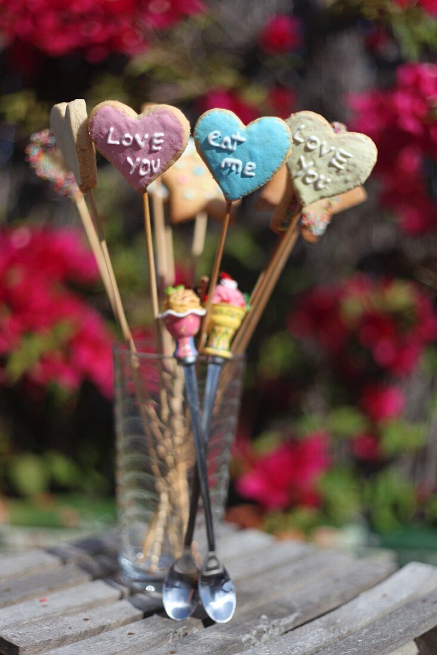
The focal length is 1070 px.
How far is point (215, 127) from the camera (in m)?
0.585
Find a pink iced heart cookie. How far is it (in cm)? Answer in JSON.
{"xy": [138, 139], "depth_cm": 58.8}
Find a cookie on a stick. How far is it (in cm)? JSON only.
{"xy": [87, 181], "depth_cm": 61.1}
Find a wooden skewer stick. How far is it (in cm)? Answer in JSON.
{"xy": [161, 259], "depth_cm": 69.8}
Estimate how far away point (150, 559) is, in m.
0.664
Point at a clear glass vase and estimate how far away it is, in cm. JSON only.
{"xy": [165, 458], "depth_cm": 65.7}
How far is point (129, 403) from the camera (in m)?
0.664
